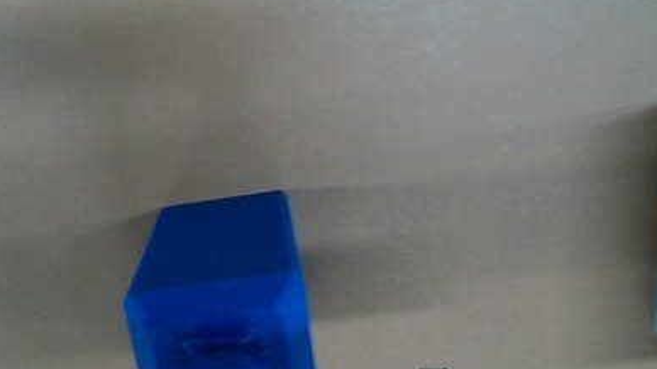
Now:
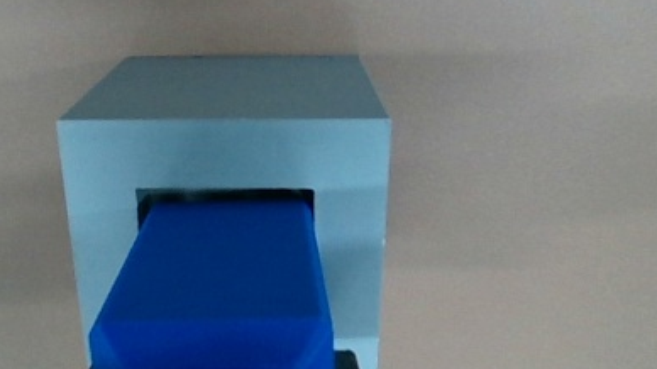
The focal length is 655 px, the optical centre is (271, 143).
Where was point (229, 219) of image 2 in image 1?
moved
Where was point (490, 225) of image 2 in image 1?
out of view
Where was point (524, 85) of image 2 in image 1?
out of view
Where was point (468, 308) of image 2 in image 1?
out of view
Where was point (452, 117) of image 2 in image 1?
out of view
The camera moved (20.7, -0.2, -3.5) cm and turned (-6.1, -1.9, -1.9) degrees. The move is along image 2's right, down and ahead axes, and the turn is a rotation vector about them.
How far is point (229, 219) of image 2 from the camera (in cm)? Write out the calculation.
Match in image 1: it moved, so can't triangulate
Estimated depth ≈ 17.0 cm
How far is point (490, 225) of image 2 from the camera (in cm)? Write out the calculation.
Match in image 1: out of view, so can't triangulate
Estimated depth ≈ 27.0 cm
